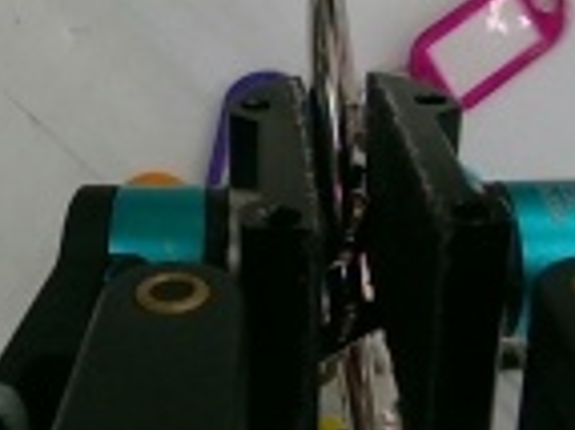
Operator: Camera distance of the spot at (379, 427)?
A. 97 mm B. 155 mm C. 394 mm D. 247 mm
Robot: A
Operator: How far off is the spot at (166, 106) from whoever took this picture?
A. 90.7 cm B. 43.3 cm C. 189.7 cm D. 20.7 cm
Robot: D
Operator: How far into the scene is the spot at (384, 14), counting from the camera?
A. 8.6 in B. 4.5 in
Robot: A
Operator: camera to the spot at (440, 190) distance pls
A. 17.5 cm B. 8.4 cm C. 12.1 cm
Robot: B
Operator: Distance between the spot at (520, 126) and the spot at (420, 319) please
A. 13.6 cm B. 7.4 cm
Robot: A
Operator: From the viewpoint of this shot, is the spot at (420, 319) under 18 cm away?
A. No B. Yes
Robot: B
